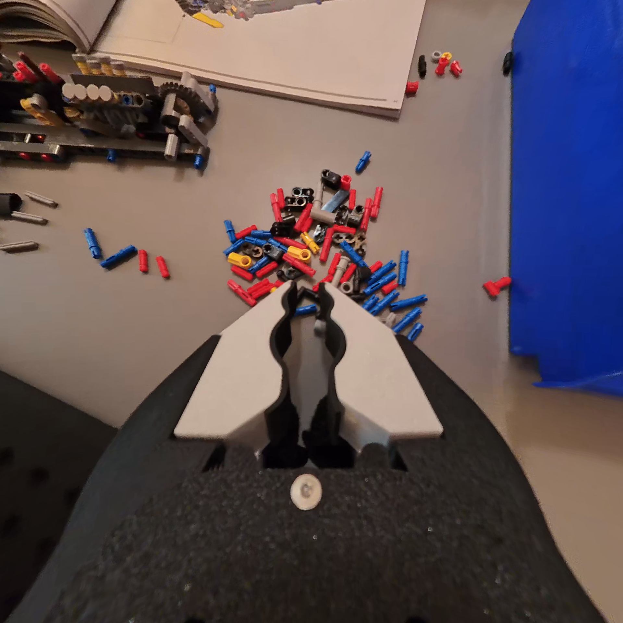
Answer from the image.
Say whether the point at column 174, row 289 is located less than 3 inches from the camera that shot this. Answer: nope
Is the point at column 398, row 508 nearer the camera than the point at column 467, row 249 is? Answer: yep
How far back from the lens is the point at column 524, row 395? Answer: about 6.1 inches
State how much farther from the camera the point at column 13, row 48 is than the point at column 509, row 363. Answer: about 2.6 inches
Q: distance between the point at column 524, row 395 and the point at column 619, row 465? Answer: about 2.3 inches
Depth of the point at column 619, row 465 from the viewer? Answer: about 5.7 inches
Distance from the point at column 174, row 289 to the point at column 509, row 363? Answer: about 8.5 inches
